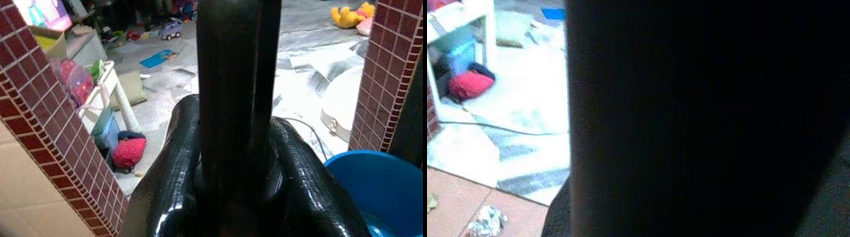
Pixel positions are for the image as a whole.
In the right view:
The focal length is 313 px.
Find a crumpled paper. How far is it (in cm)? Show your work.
Pixel: (485, 221)
Edges: (475, 215), (500, 234)
Span in the image = √((500 - 475)² + (234 - 215)²) = 31 px
True span ≈ 9.5 cm
Distance from the camera = focal length × true span / span in the image = 313 × 9.5 / 31 = 95.9 cm
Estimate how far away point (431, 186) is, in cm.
100.1
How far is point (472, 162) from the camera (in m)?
1.106
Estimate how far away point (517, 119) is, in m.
1.327
